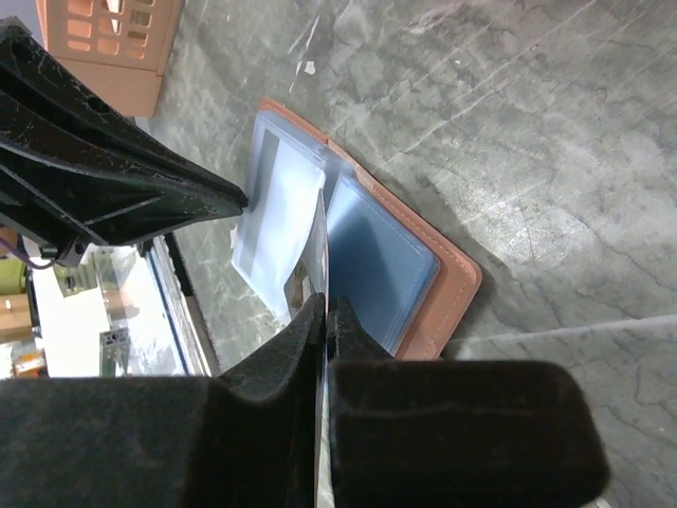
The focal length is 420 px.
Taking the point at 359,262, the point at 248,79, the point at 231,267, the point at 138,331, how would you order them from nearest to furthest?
the point at 359,262
the point at 248,79
the point at 231,267
the point at 138,331

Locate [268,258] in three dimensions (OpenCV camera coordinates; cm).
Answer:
(-4.2, 0.4, 22.2)

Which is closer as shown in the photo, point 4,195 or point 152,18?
point 4,195

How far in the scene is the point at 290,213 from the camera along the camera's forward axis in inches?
7.85

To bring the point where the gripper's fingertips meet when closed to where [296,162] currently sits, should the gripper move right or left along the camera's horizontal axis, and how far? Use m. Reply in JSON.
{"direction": "left", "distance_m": 0.020}

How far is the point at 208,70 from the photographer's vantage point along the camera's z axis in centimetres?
29.9

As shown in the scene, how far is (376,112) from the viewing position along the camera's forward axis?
0.554 ft

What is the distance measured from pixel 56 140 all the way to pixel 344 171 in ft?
0.41

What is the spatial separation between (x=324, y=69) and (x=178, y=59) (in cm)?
21.8

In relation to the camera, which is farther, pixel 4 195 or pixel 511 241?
pixel 4 195

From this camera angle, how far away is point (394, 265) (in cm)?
15.1

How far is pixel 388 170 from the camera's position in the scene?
0.17 metres

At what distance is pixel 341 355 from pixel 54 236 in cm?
20.0

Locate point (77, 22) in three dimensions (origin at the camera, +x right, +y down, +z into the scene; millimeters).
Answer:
(-207, -175, 316)

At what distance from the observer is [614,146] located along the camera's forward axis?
10.3cm

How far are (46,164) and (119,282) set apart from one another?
0.64 metres

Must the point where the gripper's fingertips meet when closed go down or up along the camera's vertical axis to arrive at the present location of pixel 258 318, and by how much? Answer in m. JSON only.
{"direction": "down", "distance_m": 0.029}

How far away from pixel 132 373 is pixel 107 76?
56.4 centimetres

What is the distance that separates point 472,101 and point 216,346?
0.992 feet

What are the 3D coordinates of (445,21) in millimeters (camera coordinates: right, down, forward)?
(33, -76, 137)

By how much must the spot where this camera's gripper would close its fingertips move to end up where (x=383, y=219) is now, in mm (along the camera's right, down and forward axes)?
(17, -28, 4)

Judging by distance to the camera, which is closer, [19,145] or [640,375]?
[640,375]

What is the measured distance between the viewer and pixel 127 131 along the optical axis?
199 millimetres

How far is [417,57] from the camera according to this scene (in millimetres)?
149

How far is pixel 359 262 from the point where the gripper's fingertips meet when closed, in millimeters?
22

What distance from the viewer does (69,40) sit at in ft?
1.06

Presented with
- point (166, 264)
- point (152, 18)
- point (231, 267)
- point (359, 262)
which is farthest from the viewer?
point (166, 264)
